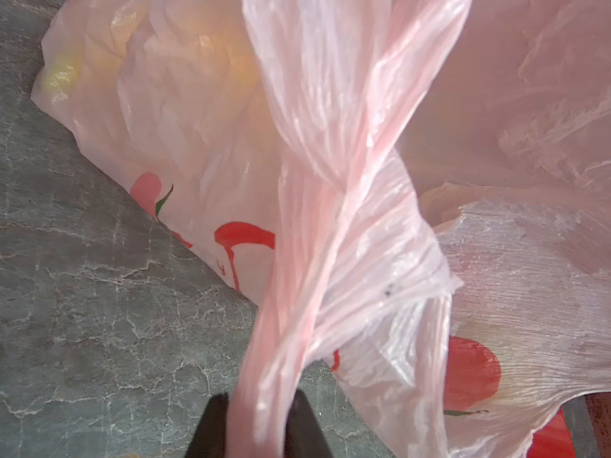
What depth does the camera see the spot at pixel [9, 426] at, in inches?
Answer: 6.4 inches.
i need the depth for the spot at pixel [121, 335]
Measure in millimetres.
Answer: Approximately 206 millimetres.
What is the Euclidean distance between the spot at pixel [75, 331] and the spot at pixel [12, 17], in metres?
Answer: 0.182 metres or so.
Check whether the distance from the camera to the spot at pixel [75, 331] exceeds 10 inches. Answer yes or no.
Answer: No.
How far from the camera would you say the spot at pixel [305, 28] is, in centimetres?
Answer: It's about 7.8 centimetres away.
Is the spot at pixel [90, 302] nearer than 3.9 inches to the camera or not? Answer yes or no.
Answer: No.
